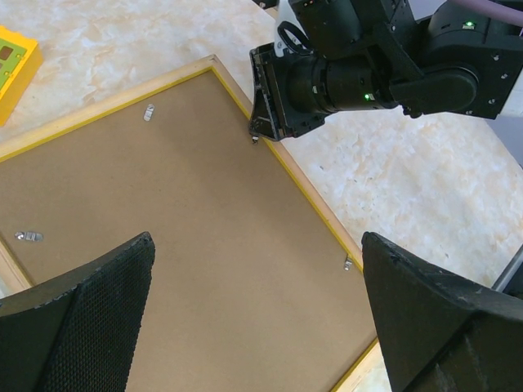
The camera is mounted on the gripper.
In the direction the fingers point, how far is the board at column 258, row 318 ahead of the jaws? -> Roughly 2.7 inches.
